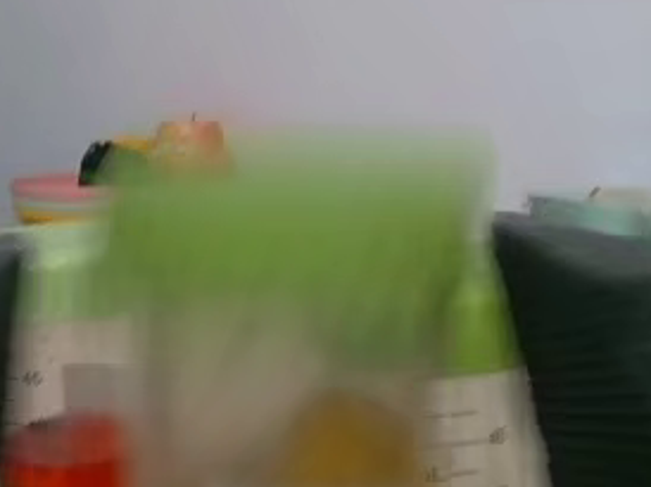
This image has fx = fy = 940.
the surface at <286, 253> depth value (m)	0.095
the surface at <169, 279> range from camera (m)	0.092
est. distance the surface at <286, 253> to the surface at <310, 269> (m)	0.003
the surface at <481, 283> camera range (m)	0.104
